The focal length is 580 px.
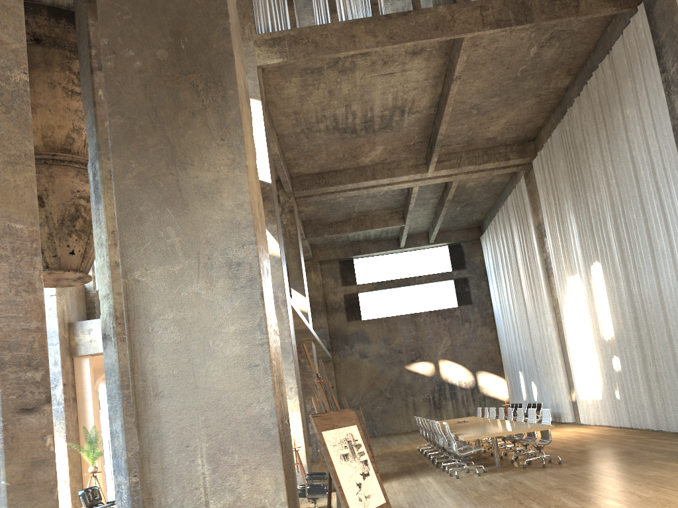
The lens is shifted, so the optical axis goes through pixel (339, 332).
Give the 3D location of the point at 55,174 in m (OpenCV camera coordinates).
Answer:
(-3.35, -1.87, 6.88)

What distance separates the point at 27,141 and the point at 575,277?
51.6ft

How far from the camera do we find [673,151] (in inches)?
443

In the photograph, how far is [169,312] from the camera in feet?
14.7

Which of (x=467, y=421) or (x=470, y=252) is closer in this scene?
(x=467, y=421)

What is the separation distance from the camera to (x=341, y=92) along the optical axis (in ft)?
48.0

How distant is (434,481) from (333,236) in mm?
17730

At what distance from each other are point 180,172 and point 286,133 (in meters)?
12.5

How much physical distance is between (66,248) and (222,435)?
4.16m

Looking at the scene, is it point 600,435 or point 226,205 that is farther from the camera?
point 600,435

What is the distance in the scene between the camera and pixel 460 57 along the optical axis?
1283cm

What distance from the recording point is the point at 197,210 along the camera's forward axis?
458 cm

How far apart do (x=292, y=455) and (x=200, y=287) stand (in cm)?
157

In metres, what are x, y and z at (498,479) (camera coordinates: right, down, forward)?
(2.72, 2.50, 9.93)

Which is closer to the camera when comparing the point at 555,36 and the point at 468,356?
the point at 555,36

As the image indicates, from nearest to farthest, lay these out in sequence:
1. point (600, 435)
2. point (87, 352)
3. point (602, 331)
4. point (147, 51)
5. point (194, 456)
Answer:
1. point (194, 456)
2. point (147, 51)
3. point (87, 352)
4. point (600, 435)
5. point (602, 331)

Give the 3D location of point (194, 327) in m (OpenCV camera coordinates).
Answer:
(-1.11, -0.04, 4.47)

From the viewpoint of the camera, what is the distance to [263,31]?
12514 millimetres

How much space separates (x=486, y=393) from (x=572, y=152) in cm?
1405

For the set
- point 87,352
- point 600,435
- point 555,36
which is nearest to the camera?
point 87,352

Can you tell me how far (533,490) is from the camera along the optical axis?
8.46m

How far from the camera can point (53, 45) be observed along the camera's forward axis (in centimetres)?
651

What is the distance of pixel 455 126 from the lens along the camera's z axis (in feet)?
57.0
